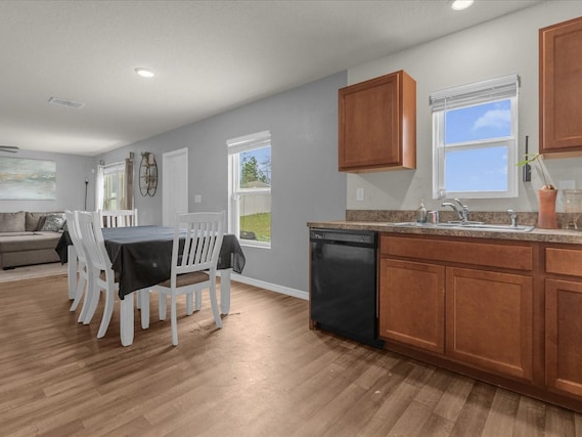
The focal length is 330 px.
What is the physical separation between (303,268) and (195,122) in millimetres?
3045

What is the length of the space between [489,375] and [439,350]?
0.93 feet

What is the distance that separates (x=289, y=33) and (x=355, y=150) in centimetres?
105

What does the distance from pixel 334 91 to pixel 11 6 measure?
8.39ft

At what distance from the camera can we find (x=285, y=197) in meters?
3.80

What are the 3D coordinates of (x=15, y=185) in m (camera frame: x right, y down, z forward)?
(-6.08, -0.72, 7.36)

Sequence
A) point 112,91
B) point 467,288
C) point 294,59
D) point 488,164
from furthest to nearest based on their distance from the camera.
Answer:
1. point 112,91
2. point 294,59
3. point 488,164
4. point 467,288

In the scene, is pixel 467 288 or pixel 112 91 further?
pixel 112 91

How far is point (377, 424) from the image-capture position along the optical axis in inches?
61.1

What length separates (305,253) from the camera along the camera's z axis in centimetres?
360

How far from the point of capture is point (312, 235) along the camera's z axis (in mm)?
2682

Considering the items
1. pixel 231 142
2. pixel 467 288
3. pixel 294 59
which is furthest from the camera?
pixel 231 142

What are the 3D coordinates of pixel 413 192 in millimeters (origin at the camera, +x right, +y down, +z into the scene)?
(1045, -217, 2758)

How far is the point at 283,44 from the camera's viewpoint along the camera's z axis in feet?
8.93

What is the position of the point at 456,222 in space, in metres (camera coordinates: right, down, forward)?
(1.26, 0.03, 2.45)

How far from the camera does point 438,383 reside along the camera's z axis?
6.24 ft

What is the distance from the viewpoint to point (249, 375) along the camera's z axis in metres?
2.01

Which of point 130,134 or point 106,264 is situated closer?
point 106,264

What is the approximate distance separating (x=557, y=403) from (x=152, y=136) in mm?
6425

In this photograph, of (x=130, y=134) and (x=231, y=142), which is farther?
(x=130, y=134)

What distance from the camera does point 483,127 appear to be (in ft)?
8.04

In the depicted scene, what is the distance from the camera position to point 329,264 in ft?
8.39

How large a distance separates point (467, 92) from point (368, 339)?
2.00 m
